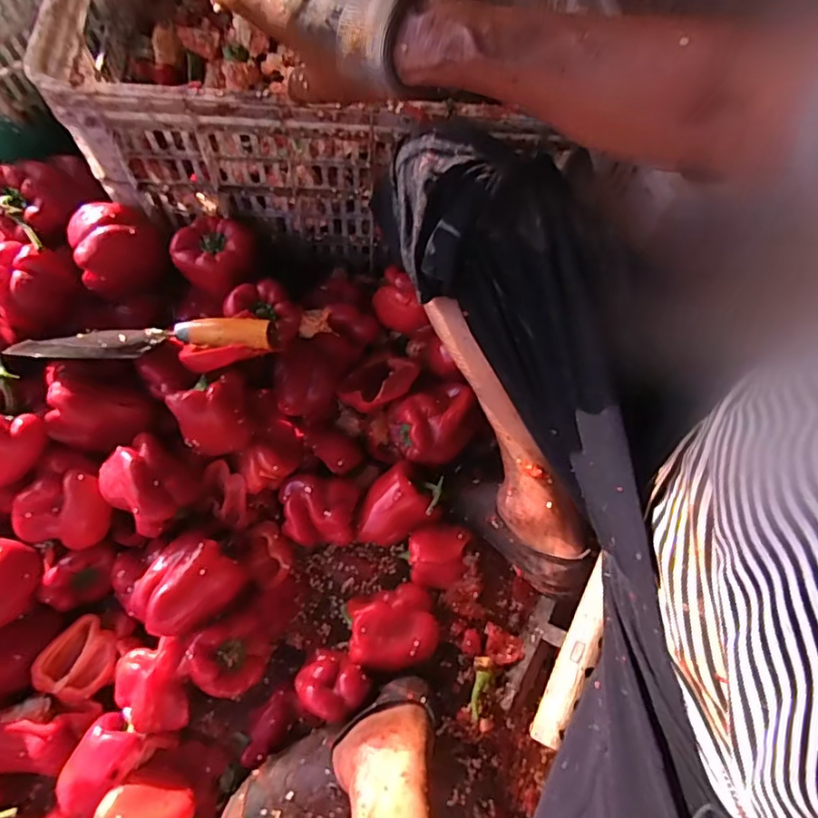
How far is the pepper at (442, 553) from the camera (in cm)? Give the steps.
Edge pixels: (440, 524), (440, 589)
Actual span ≈ 7.4 cm
Span in the image = 589 - 524 = 65 px
Focal length ≈ 550 px
Distance from the camera = focal length · actual span / span in the image = 550 · 7.4 / 65 = 62.6 cm
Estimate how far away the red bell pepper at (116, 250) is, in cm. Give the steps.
Edge pixels: (67, 242), (165, 243)
Actual span ≈ 10.9 cm
Span in the image = √((165 - 67)² + (243 - 242)²) = 98 px
Distance from the camera = focal length · actual span / span in the image = 550 · 10.9 / 98 = 61.2 cm
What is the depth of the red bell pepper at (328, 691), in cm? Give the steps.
Edge pixels: (306, 662), (355, 712)
Actual span ≈ 7.2 cm
Span in the image = √((355 - 306)² + (712 - 662)²) = 70 px
Distance from the camera = focal length · actual span / span in the image = 550 · 7.2 / 70 = 56.6 cm
